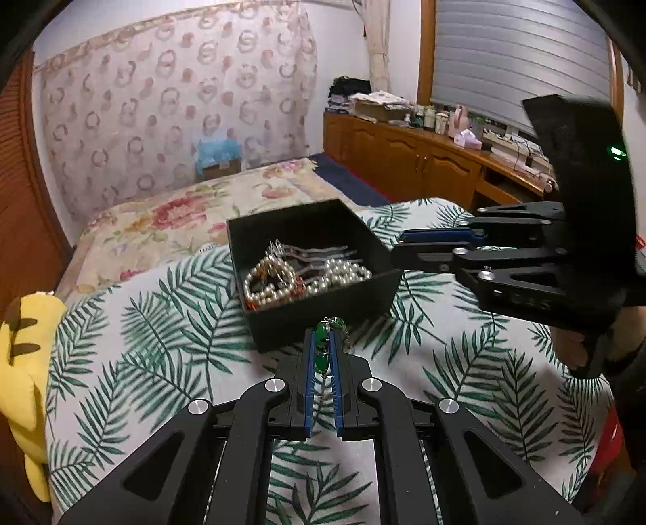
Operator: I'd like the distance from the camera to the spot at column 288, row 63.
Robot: 144.9 cm.
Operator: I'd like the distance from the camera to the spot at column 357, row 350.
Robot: 20.1 cm.
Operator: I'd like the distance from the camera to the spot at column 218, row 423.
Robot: 6.6 cm.
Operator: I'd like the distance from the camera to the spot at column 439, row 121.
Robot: 132.6 cm.
